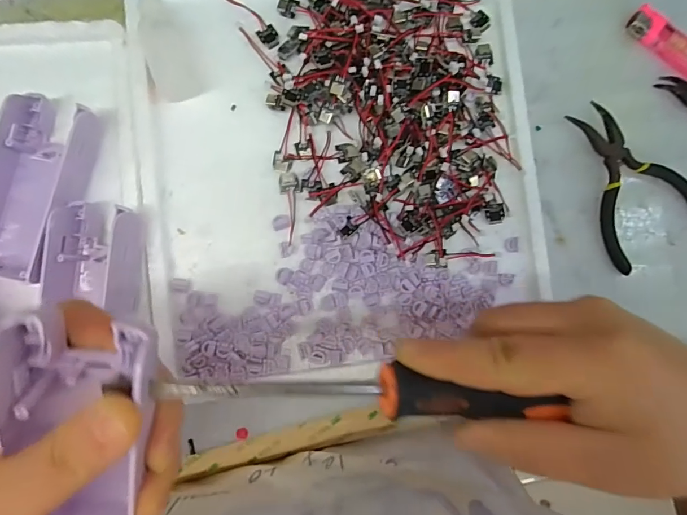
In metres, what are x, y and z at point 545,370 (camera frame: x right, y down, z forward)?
(0.074, 0.041, 0.154)

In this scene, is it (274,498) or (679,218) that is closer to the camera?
(274,498)

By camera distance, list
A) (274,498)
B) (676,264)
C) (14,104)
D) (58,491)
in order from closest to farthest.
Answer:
(58,491) < (274,498) < (14,104) < (676,264)

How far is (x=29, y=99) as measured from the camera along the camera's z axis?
0.855ft

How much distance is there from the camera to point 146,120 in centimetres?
27.2

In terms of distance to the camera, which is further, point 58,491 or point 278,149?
point 278,149

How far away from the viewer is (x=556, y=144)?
0.990 ft

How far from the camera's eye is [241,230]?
28.0cm

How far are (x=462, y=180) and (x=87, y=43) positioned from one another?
0.257 meters

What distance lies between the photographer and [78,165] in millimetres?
262

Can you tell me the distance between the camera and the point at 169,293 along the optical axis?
273mm

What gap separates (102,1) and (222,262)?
0.664 feet

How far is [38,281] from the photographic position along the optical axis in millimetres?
250

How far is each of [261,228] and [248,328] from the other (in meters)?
0.065

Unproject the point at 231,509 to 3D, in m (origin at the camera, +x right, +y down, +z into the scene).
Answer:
(-0.058, 0.131, 0.231)

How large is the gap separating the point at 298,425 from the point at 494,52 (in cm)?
28.8

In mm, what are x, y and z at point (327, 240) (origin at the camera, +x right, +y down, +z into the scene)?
(-10, -12, 273)

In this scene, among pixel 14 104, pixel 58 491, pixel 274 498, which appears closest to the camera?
pixel 58 491

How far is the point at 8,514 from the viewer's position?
0.138m

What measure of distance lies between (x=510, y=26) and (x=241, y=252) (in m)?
0.237

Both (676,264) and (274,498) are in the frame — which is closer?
(274,498)

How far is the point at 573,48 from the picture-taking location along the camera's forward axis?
301 mm

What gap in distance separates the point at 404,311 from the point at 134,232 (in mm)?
172
